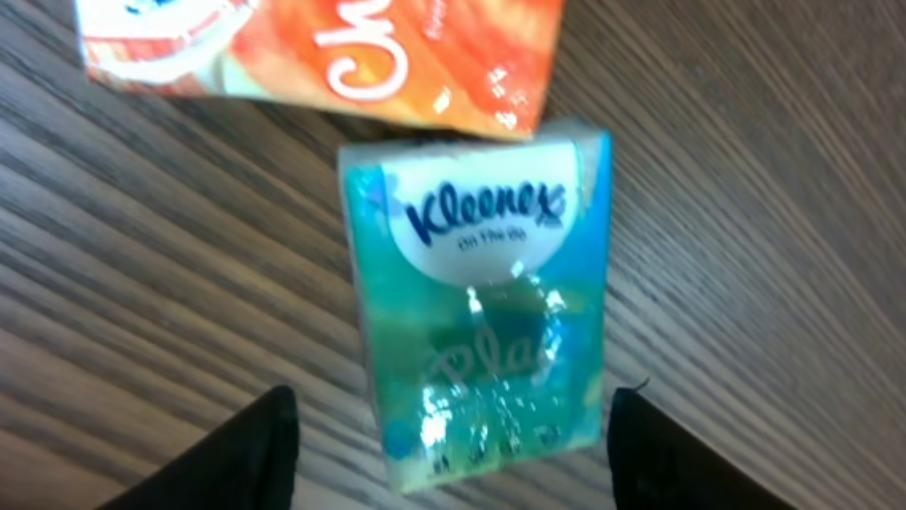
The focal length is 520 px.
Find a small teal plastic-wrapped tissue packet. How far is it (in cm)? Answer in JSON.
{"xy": [478, 216], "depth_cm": 9.4}
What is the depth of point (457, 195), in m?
0.09
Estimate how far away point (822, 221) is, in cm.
15.1
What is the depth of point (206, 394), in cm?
12.4
